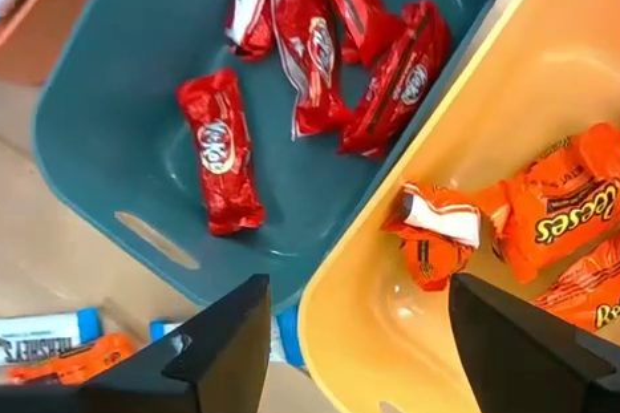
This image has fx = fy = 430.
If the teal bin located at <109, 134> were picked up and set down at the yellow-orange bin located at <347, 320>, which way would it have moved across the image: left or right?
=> Right
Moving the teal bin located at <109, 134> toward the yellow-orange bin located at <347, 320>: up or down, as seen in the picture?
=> Down
